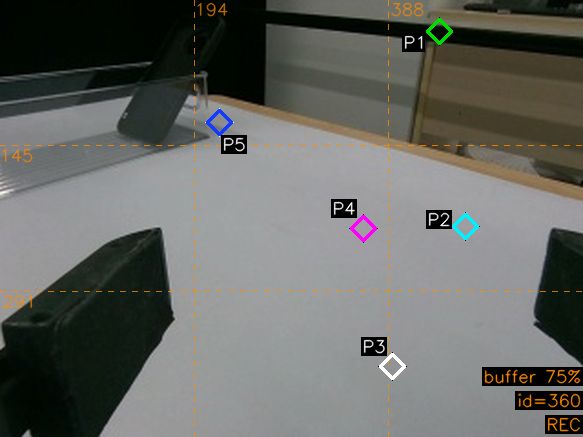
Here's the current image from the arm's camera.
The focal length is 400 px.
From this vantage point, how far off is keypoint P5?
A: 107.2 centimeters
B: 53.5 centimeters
B
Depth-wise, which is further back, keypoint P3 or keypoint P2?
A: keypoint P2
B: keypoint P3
A
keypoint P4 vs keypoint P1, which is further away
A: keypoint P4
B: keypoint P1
B
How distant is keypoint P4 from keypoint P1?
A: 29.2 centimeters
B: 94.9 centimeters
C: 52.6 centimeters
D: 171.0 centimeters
B
